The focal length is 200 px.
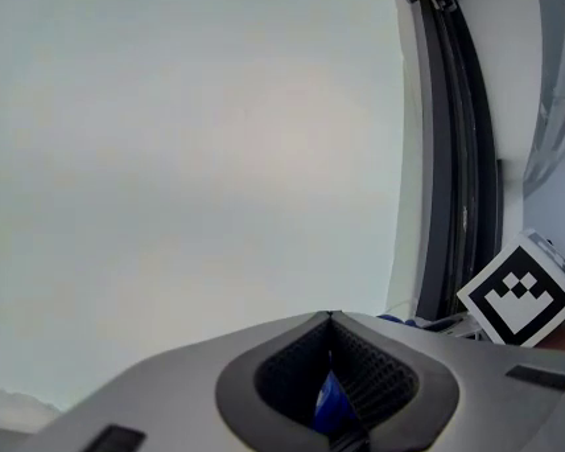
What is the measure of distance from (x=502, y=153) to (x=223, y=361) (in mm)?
1961

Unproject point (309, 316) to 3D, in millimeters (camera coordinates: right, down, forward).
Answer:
(13, 48, 100)

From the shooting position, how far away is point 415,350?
0.056m

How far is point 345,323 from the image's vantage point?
9.0 centimetres

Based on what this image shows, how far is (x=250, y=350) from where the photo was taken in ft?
0.233

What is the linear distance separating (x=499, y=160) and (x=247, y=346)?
210.3 centimetres

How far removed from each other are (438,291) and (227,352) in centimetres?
33.0

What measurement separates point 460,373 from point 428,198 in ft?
1.005

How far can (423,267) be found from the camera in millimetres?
271

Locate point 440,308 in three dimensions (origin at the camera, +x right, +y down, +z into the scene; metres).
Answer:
(0.249, 0.143, 0.249)

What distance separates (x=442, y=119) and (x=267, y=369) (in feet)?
1.330

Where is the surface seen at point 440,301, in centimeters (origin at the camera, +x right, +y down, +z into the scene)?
(24.8, 13.1, 25.0)

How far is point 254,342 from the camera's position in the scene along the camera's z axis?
0.252 feet

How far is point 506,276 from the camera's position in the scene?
0.255ft

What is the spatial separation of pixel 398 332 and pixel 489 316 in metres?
0.089

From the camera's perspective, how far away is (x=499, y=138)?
736 mm

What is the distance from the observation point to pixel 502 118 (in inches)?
22.51

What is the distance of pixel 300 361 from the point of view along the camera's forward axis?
0.080 m

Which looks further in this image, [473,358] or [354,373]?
[354,373]
